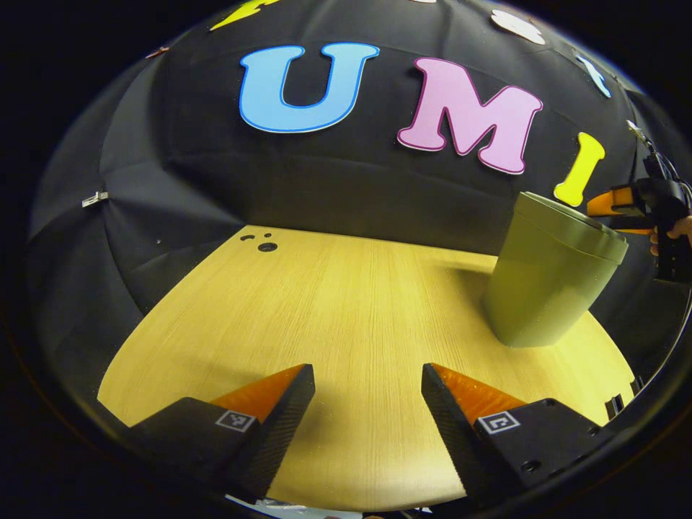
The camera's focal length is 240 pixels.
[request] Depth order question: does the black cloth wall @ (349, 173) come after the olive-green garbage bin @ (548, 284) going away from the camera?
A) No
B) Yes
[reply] B
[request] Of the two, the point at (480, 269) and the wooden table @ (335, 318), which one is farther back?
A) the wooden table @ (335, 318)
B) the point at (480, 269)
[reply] B
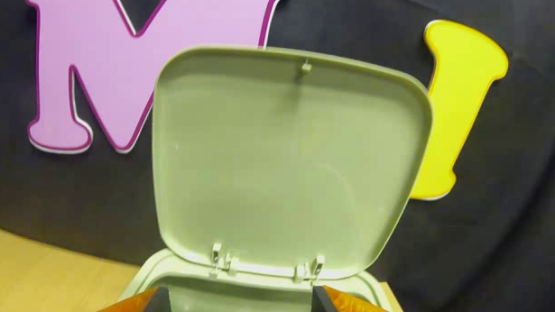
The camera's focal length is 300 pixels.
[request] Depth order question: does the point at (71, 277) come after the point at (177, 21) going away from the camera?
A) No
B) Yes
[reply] B
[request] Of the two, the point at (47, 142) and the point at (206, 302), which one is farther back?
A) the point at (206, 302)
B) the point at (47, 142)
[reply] B
